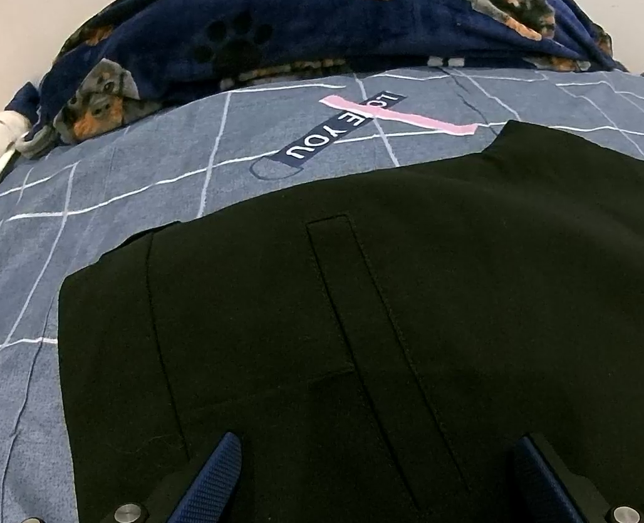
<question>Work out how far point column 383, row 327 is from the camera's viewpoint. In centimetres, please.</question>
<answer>12.9</answer>
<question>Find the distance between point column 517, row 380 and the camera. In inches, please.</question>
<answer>4.5</answer>
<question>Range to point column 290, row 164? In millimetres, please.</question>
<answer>250</answer>
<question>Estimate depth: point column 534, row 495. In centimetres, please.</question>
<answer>7.3</answer>
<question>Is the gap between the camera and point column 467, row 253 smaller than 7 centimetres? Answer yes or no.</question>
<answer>no</answer>
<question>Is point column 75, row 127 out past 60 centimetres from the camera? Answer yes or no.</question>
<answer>no</answer>
